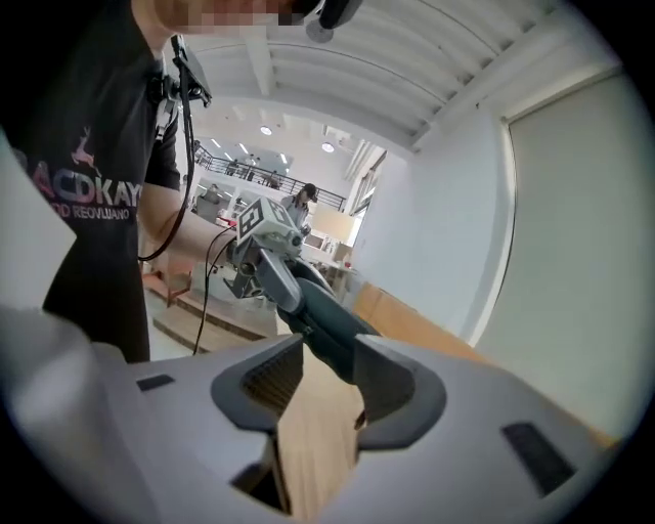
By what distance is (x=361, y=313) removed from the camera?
138.3 cm

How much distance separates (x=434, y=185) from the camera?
3.986 feet

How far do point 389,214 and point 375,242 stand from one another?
0.419 metres

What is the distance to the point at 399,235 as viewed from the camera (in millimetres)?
1527

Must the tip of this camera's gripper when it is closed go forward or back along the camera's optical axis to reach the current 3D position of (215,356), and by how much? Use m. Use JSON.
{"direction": "back", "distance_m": 0.046}

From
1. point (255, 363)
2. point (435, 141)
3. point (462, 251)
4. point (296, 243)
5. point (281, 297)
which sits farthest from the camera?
point (435, 141)

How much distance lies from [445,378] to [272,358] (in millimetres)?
82

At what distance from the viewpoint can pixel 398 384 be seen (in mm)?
65

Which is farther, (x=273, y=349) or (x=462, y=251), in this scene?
(x=462, y=251)

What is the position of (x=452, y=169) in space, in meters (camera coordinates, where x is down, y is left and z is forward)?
(-0.772, -1.080, 1.009)

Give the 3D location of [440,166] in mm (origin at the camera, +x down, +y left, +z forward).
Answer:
(-911, -1111, 1190)

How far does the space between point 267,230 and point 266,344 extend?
14.7 cm

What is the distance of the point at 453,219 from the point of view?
88.4 centimetres

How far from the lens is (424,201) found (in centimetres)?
131.4

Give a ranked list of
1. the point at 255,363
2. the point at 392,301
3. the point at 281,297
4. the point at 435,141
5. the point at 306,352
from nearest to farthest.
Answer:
the point at 255,363
the point at 281,297
the point at 306,352
the point at 392,301
the point at 435,141

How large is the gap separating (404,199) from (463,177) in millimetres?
841

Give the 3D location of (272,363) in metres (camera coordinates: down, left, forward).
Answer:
(0.055, 0.029, 0.070)

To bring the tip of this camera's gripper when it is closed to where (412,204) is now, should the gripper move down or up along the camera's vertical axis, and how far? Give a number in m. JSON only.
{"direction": "up", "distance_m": 0.640}

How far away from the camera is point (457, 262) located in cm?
74.6

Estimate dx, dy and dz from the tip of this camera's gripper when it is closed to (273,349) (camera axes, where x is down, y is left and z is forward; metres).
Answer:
(0.000, 0.024, -0.027)

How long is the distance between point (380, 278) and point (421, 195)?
0.964m

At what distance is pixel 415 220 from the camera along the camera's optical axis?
1358mm

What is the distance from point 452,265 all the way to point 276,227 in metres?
1.002

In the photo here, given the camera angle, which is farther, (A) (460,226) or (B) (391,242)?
(B) (391,242)

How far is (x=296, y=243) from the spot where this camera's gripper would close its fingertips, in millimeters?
146

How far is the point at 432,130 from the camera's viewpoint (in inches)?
49.14

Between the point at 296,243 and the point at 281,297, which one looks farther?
the point at 296,243
